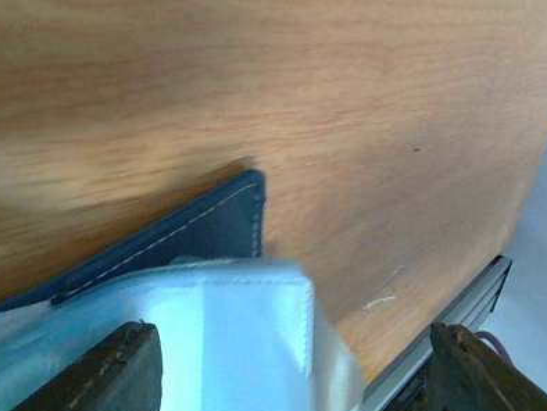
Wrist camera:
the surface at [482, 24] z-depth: 0.24 meters
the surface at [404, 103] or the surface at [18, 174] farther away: the surface at [404, 103]
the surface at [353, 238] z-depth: 0.22 meters
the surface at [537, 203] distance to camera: 0.61 meters
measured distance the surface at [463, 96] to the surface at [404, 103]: 0.07 meters
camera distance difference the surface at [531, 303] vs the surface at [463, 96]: 0.39 meters
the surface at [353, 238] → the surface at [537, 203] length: 0.47 meters
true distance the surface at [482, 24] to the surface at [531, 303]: 0.51 meters
